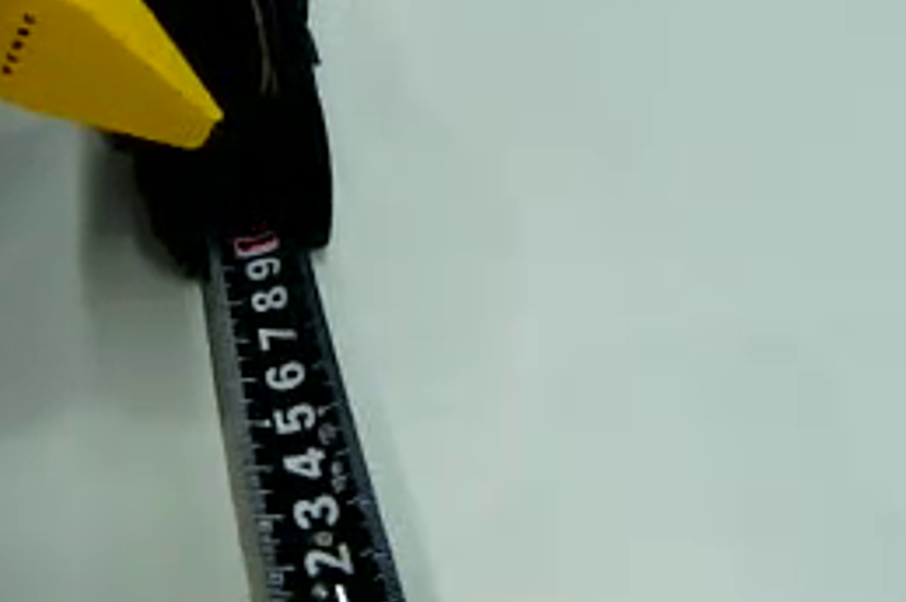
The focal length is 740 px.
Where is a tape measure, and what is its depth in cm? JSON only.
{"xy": [306, 502], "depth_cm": 13.0}
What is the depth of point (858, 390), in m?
0.144
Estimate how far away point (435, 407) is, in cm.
15.4
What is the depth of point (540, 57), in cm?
22.0
